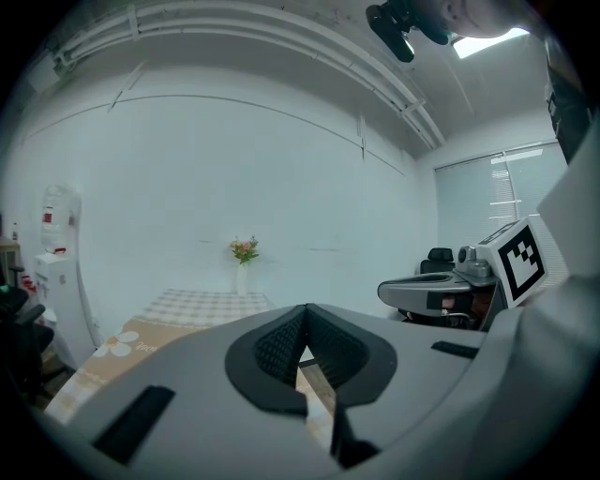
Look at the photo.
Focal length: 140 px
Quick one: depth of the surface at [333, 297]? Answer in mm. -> 1102 mm
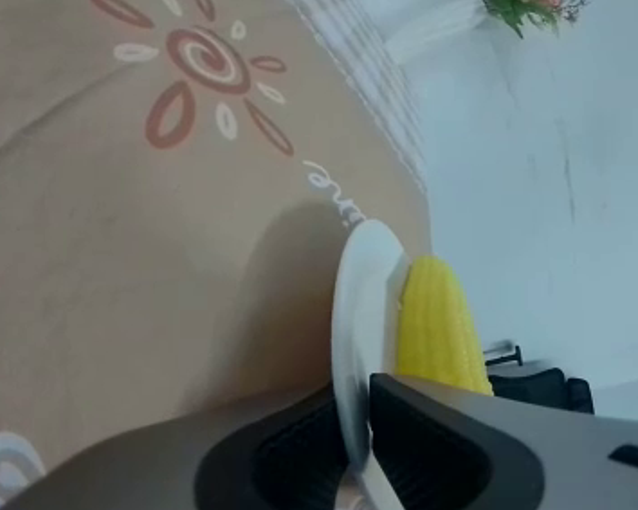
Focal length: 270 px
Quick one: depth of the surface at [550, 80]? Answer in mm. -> 410 mm
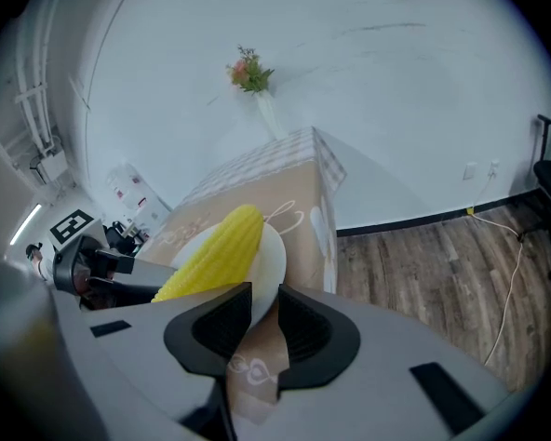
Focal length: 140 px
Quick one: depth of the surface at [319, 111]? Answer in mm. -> 461 mm
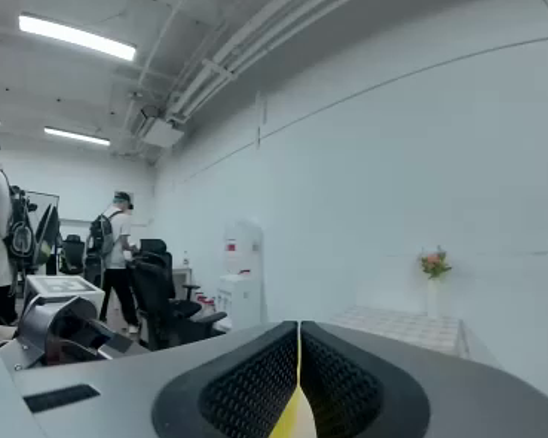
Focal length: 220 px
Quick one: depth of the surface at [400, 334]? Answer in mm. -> 774 mm
